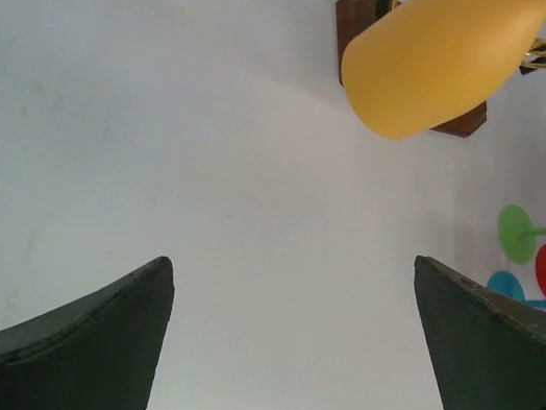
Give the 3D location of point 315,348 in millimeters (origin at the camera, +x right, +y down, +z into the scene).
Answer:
(35, 120, 333)

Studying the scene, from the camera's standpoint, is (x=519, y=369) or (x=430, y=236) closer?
(x=519, y=369)

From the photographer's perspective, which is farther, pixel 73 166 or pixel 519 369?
pixel 73 166

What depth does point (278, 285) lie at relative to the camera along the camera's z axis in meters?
0.33

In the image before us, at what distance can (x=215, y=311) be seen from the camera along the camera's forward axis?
301mm

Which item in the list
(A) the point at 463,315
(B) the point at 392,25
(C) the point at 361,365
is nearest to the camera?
(A) the point at 463,315

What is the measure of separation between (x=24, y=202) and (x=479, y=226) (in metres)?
0.44

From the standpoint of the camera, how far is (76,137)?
28.1 centimetres

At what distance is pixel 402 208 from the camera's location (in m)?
0.41

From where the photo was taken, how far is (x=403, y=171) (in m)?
0.41

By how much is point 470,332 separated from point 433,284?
0.092ft

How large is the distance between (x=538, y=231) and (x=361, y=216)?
0.828 feet

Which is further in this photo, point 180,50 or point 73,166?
point 180,50

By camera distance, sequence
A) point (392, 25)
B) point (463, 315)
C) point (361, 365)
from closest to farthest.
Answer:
point (463, 315)
point (392, 25)
point (361, 365)

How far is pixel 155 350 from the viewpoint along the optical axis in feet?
0.43

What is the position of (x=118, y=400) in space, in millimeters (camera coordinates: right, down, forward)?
(-39, 50, 104)

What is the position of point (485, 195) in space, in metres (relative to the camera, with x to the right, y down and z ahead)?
(0.254, -0.011, 0.469)

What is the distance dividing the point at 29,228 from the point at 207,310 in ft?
0.42

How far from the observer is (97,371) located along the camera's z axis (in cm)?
9.4

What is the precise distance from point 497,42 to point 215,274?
233 millimetres

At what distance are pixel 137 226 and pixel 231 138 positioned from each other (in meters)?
0.10

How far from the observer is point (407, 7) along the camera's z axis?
22.9 centimetres

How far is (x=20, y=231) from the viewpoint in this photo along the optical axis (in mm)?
257
